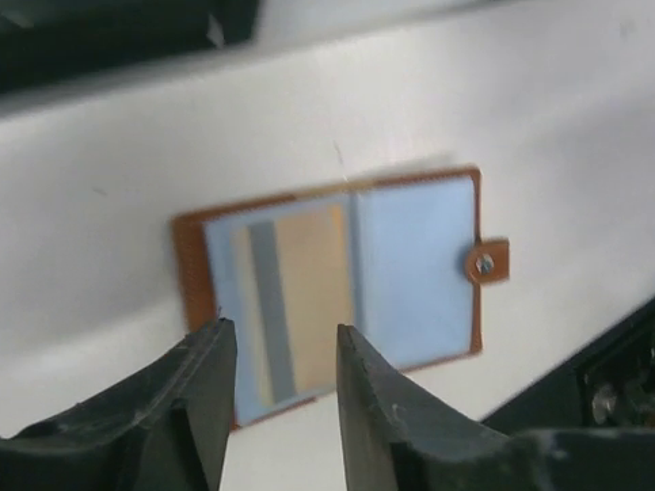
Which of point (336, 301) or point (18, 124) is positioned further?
point (336, 301)

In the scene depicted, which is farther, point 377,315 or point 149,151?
point 377,315

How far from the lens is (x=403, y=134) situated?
0.874 feet

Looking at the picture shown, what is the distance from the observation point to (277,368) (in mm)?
243

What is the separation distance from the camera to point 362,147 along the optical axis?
0.835ft

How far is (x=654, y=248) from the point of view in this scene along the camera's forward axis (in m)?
0.414

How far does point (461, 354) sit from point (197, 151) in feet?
0.607

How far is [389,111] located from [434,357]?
5.27 inches

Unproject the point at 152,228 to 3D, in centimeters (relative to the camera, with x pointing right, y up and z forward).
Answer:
(-6.9, 0.7, 20.7)

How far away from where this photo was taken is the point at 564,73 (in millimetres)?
323

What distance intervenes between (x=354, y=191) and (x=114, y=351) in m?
0.125

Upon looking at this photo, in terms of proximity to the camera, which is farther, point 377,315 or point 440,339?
point 440,339

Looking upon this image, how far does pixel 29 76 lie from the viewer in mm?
150

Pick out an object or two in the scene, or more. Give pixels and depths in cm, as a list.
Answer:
- brown leather card holder (335, 282): 25.1 cm
- grey-striped tan card (301, 297): 24.3 cm

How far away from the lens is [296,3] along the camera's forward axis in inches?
7.34

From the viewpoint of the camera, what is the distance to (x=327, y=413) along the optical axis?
0.886 feet

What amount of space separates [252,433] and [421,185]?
146mm

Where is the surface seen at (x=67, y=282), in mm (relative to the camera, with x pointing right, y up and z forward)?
(-97, -14, 192)
